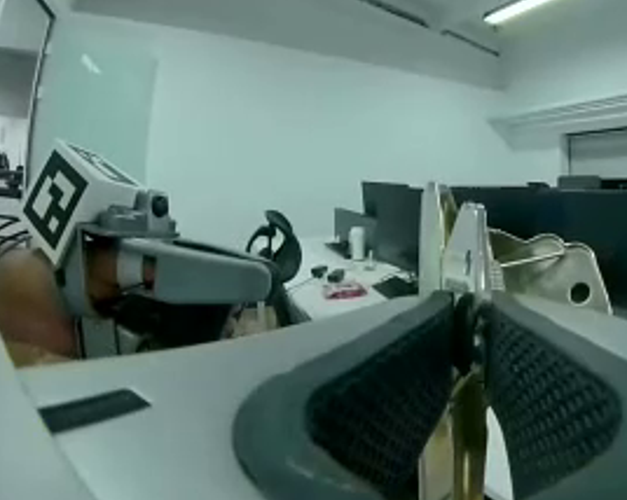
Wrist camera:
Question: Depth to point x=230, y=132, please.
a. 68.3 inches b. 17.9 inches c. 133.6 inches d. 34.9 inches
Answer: c

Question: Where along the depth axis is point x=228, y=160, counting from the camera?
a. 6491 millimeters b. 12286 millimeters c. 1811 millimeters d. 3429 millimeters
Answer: d

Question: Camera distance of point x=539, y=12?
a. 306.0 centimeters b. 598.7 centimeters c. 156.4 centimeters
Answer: a

